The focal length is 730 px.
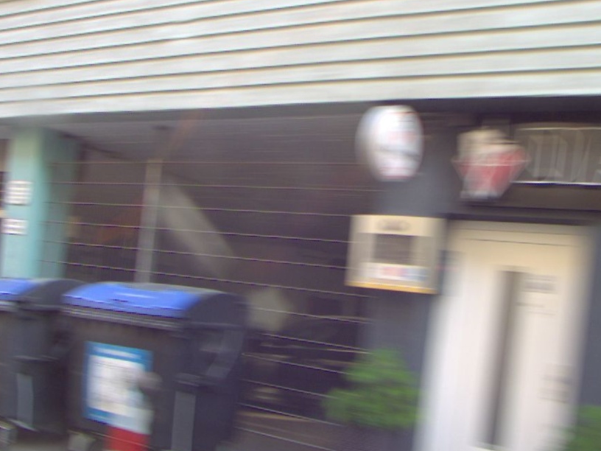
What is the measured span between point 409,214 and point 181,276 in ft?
54.3

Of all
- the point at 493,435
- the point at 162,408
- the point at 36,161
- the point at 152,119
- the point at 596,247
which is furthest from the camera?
the point at 36,161

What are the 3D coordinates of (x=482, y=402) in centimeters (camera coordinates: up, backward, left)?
(-125, -519, -135)

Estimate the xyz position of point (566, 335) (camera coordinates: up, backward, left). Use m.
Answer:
(-0.73, -4.90, -1.86)

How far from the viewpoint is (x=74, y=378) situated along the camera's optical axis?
5.84m

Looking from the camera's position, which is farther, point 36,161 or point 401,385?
point 36,161

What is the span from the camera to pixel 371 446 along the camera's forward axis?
4933 mm

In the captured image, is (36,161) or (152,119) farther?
(36,161)

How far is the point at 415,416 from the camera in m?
5.16

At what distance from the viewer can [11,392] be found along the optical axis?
6.14 m

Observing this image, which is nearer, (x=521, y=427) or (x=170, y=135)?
(x=521, y=427)

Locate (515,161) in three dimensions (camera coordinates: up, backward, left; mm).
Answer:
(419, -5020, -1494)

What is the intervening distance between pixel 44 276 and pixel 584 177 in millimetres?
5796

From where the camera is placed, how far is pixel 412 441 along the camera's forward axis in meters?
5.05

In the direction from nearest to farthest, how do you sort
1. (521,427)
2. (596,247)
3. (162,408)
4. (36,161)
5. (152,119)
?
(596,247)
(521,427)
(162,408)
(152,119)
(36,161)

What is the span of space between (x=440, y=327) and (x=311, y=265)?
13.6 m

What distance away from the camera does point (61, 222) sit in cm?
820

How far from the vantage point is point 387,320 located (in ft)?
17.6

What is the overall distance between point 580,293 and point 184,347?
283 centimetres

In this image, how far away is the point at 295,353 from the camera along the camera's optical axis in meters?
5.94

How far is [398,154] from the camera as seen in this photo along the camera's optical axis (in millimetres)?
5109

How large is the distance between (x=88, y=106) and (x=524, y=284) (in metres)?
4.39

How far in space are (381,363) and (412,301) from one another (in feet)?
1.61
